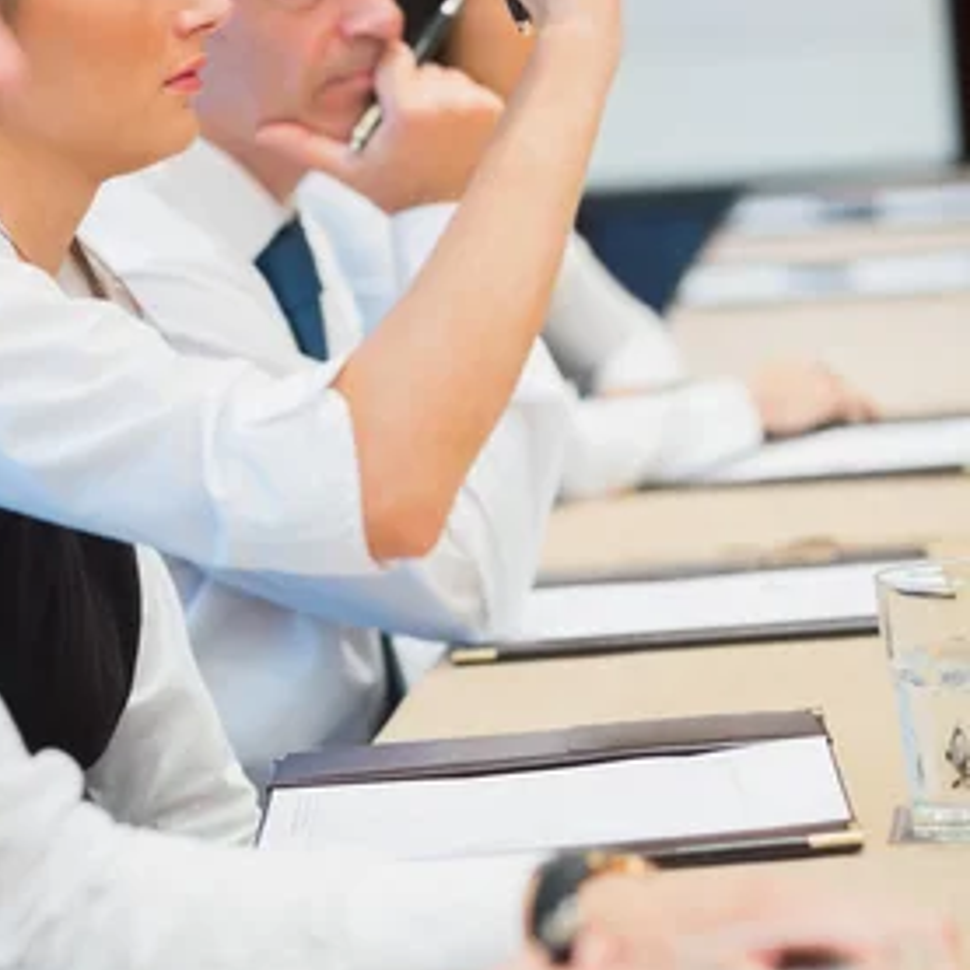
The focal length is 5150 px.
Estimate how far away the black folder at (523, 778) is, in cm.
239.1
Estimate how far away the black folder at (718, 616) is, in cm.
275.3
